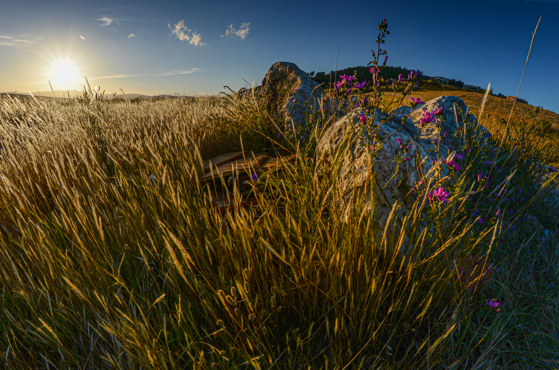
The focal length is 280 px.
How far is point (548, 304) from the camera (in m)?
1.634
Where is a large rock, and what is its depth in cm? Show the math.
Position in the image: (385, 158)
Edges: (338, 178), (472, 114)
Apparent span = √((472 − 338)² + (178 − 114)²) = 148 px
Physical span ≈ 90.2 cm
Distance = focal length × physical span / apparent span = 280 × 90.2 / 148 = 170.6 cm
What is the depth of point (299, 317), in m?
1.441
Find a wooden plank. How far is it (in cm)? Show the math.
Position in the image: (237, 166)
Edges: (199, 178), (268, 156)
Apparent span = √((268 − 199)² + (178 − 156)²) = 72 px
Physical span ≈ 57.9 cm
Distance = focal length × physical span / apparent span = 280 × 57.9 / 72 = 225.2 cm
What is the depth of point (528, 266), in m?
1.825
